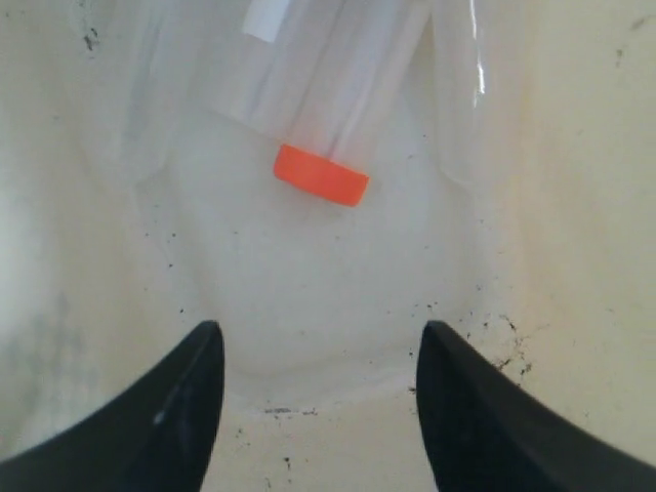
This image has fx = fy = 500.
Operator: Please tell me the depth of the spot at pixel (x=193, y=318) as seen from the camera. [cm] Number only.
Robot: 21.5
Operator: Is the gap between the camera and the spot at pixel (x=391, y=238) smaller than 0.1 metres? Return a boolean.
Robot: false
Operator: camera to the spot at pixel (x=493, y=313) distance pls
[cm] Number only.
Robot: 22.7
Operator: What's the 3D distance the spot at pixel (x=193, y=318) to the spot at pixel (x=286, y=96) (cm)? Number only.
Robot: 10.0
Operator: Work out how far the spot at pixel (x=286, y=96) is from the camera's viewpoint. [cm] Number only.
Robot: 19.4
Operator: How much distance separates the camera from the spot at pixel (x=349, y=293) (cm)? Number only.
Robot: 21.8
